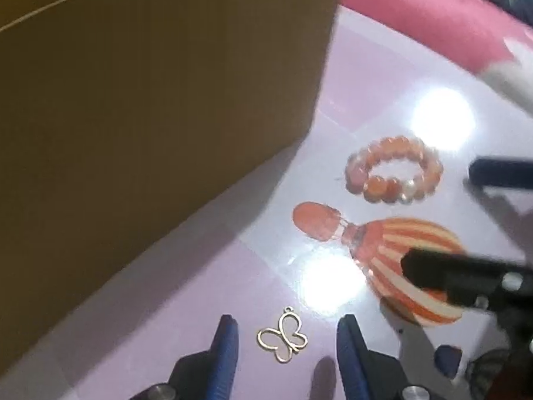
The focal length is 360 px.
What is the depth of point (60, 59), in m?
0.062
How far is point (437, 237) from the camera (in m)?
0.169
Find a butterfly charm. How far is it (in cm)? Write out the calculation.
Pixel: (283, 344)
Edge pixels: (267, 351), (301, 322)
Size in pixels = √((301 − 267)² + (351 − 322)²) = 45 px
True size ≈ 1.8 cm
Depth = focal length × true size ÷ size in pixels = 360 × 1.8 ÷ 45 = 14.4 cm
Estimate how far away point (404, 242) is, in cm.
16.6
